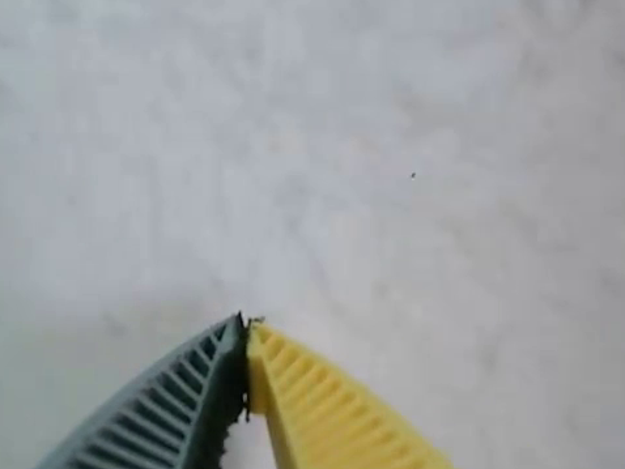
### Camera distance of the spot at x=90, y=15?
6.0 in

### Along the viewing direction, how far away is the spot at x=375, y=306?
5.5 in

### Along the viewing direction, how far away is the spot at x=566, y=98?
5.6 in

